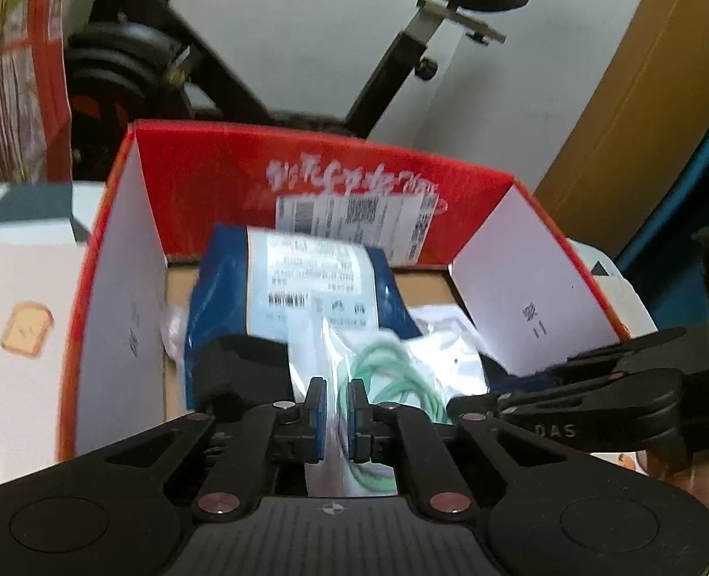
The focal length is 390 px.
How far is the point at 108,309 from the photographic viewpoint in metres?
0.14

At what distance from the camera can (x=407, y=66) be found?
0.70m

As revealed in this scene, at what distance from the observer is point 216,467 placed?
0.218ft

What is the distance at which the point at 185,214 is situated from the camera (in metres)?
0.25

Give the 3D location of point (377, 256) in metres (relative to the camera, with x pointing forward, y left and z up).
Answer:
(0.303, -0.018, 0.024)

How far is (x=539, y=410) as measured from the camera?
6.02 inches

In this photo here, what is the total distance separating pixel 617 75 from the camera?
467mm

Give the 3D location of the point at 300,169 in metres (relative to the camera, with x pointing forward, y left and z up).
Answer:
(0.255, 0.036, 0.080)

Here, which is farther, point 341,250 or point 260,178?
point 341,250

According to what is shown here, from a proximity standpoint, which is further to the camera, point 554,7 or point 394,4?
point 394,4

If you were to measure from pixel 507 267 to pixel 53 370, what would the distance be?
1.176ft

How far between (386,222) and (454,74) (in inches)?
34.84

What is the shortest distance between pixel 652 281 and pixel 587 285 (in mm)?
724

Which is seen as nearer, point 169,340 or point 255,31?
point 169,340

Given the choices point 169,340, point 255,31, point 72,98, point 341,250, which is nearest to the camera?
point 169,340

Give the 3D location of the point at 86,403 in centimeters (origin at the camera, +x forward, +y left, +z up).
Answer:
(10.4, 8.8, -3.8)

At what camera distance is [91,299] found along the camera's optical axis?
0.12 metres

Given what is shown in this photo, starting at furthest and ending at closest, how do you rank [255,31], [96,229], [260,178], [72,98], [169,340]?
[255,31]
[72,98]
[260,178]
[169,340]
[96,229]

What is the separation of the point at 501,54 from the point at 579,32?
0.25 metres

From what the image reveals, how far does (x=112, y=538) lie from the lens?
0.04 m

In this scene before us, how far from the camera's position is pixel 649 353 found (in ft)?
0.56

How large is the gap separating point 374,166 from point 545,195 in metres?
0.53

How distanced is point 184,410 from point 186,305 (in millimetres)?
83
